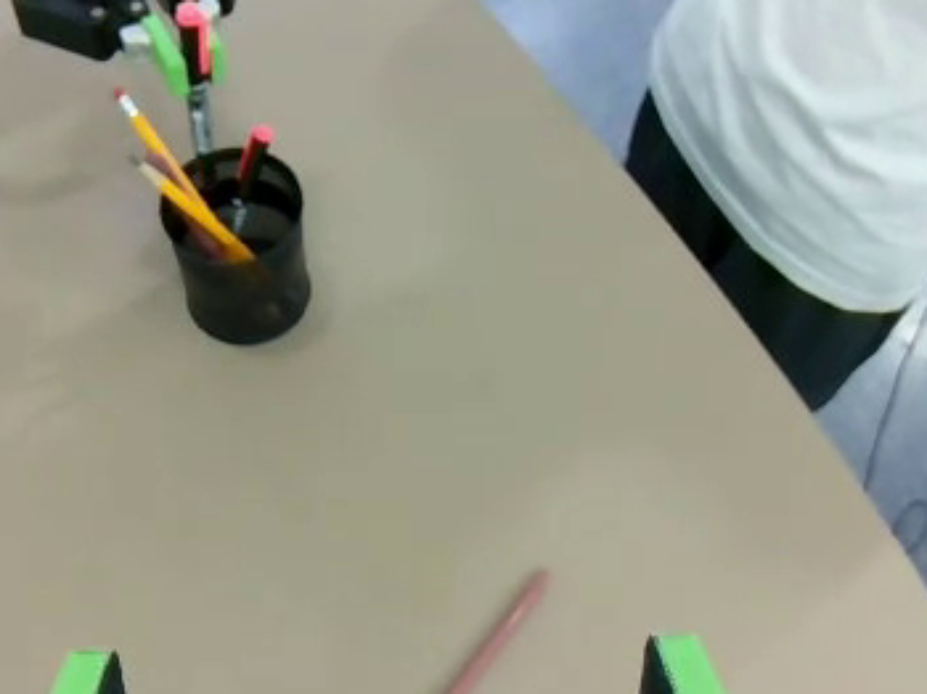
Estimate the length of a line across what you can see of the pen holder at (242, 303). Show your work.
True size ≈ 12.0 cm
Opposite edges: (227, 149), (241, 342)
Apparent size = √((241 - 227)² + (342 - 149)²) = 194 px
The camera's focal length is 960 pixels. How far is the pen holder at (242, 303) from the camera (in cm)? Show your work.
Distance = focal length · true size / apparent size = 960 · 12.0 / 194 = 59.4 cm
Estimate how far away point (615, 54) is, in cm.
199.8
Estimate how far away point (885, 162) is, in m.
0.629
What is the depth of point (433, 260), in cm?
63.7
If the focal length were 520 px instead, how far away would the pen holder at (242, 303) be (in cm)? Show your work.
Distance = focal length · true size / apparent size = 520 · 12.0 / 194 = 32.2 cm
